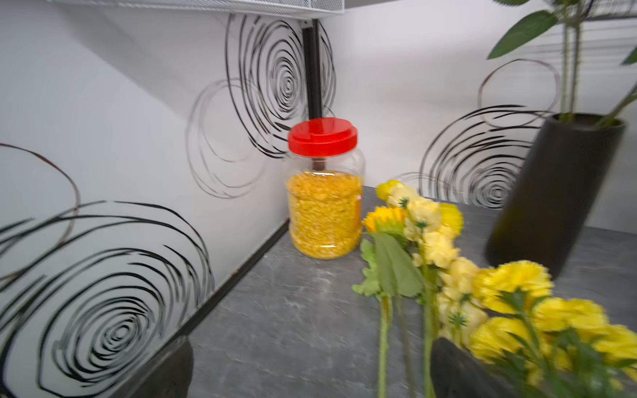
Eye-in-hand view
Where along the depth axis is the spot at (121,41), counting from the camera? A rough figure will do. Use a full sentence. The spot at (121,41) has a depth from the camera of 27 cm.
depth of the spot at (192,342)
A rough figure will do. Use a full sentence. Relative to the camera, the spot at (192,342) sits at a depth of 31 cm.
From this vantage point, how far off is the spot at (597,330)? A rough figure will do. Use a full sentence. The spot at (597,330) has a depth from the camera of 24 cm.
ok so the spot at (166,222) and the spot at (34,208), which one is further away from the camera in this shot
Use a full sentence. Of the two, the spot at (166,222) and the spot at (34,208), the farther is the spot at (166,222).
